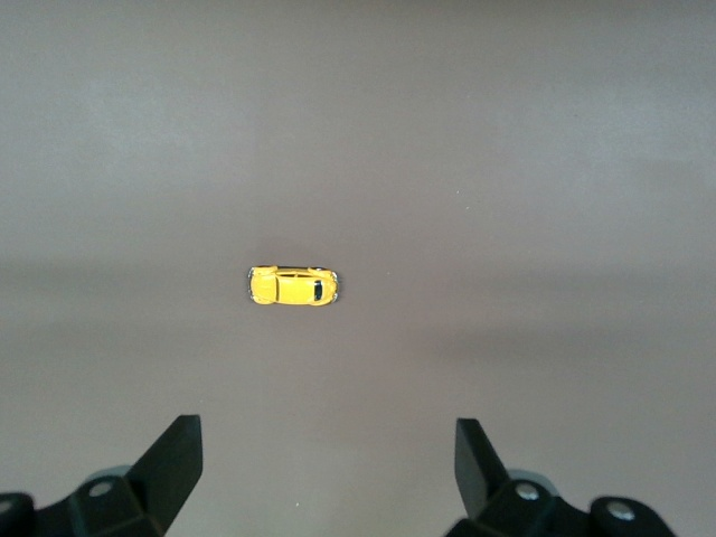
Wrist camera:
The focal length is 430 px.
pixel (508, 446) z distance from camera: 59.5 centimetres
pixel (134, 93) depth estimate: 50.6 centimetres
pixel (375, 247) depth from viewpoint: 54.2 centimetres
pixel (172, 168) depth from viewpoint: 52.4 centimetres
